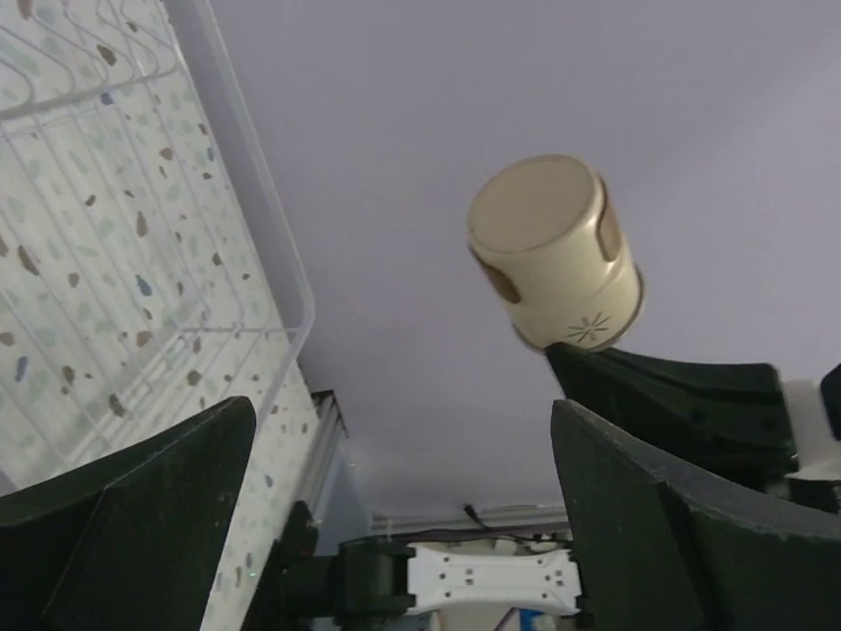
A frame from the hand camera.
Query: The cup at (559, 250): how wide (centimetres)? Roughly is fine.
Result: 7
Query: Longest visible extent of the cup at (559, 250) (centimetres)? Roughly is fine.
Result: 10
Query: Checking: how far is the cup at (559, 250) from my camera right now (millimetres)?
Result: 227
